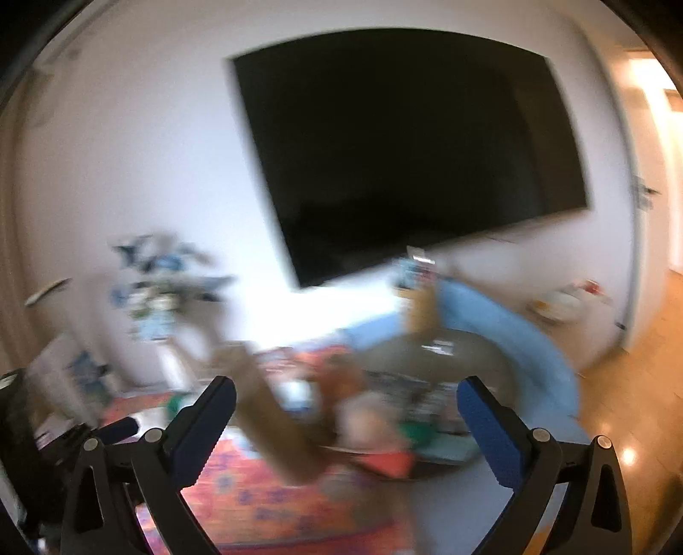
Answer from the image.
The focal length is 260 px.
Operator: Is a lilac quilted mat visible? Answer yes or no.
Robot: No.
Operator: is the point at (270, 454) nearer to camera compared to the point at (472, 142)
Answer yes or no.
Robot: Yes.
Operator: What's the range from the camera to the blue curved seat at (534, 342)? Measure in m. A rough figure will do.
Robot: It's 0.32 m away.
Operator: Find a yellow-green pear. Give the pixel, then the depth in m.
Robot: I can't answer that: there isn't a yellow-green pear in the photo.
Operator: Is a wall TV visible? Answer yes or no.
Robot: Yes.
